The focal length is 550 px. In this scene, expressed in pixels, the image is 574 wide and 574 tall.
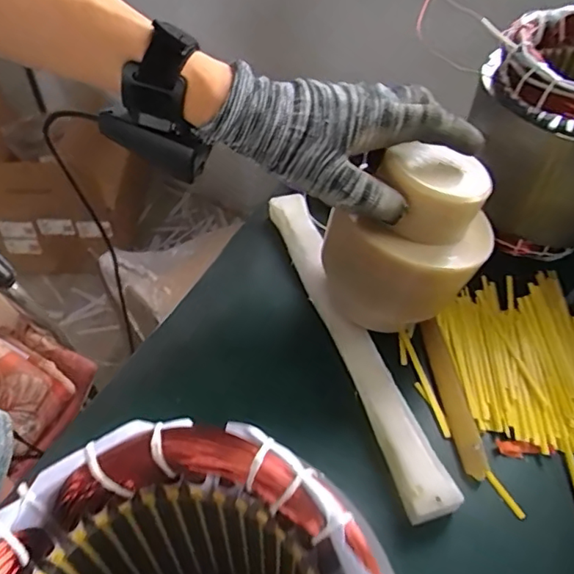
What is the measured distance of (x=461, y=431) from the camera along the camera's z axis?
0.386m

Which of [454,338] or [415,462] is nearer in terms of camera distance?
[415,462]

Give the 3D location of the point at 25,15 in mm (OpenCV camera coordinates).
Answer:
(-139, -144, 294)

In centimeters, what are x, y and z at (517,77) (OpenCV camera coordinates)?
(17.1, -15.5, 41.0)

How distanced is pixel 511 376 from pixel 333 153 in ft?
0.705

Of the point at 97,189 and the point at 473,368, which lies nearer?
the point at 473,368

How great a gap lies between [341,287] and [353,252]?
0.124ft

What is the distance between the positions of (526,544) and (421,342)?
0.153m

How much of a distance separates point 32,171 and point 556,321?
3.921ft

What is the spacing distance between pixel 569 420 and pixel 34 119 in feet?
4.986

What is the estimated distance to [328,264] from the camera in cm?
41.5

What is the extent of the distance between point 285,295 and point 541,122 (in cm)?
24.2

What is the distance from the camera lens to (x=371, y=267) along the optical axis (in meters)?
0.365

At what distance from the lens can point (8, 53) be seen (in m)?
0.307

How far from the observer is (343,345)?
1.397 feet

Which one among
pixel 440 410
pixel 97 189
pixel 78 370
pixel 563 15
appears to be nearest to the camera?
pixel 440 410

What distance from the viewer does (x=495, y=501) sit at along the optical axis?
36.1 centimetres

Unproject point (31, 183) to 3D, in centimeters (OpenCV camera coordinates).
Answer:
(-58.9, -23.7, 127.5)

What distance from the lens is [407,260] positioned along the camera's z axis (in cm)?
35.0

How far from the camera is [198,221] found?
5.034 feet

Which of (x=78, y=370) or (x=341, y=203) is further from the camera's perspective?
(x=78, y=370)

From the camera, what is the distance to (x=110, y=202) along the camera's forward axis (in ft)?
4.225

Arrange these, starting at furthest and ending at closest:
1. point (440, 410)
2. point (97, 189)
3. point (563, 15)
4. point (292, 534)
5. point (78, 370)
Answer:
point (97, 189), point (78, 370), point (563, 15), point (440, 410), point (292, 534)
